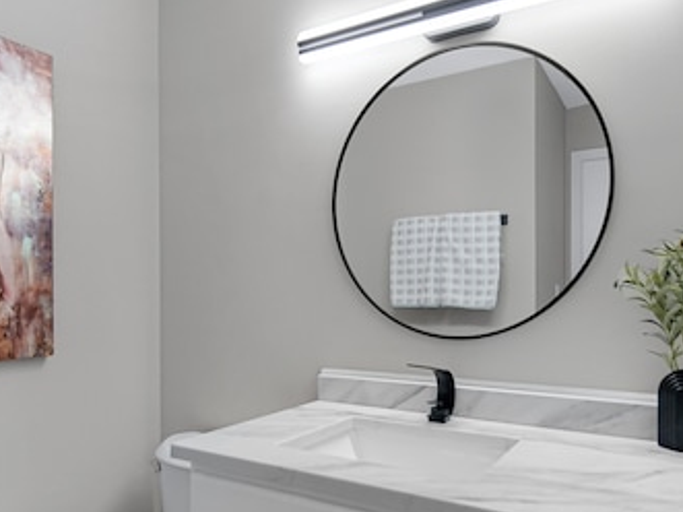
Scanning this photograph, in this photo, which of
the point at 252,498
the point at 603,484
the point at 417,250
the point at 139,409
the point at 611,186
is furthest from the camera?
the point at 139,409

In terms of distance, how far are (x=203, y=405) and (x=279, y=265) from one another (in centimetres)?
60

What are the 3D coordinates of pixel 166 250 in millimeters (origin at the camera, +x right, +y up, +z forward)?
(-646, 8, 2082)

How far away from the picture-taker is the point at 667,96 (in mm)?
1191

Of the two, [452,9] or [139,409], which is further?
[139,409]

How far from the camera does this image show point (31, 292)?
1683 mm

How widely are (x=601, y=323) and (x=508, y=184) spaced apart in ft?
1.35

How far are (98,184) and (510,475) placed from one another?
5.35ft

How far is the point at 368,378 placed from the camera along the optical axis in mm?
1531

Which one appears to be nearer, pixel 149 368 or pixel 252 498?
pixel 252 498

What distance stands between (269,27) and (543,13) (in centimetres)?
90

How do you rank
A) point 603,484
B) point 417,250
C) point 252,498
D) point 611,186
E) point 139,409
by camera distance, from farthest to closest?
point 139,409 → point 417,250 → point 611,186 → point 252,498 → point 603,484

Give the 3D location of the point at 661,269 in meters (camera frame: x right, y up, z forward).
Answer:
(0.72, -0.03, 1.15)

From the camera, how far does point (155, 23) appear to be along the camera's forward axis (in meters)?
2.17

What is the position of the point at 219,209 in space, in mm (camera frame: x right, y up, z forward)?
(-415, 151, 1936)

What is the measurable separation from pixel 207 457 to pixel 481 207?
891 millimetres

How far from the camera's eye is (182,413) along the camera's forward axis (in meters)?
1.98

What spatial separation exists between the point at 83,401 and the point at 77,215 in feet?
2.01

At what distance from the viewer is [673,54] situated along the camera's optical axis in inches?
46.9

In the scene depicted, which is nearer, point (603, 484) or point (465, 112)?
point (603, 484)

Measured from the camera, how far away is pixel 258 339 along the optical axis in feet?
5.91

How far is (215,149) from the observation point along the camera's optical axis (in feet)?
6.43

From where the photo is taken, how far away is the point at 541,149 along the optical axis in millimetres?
1330
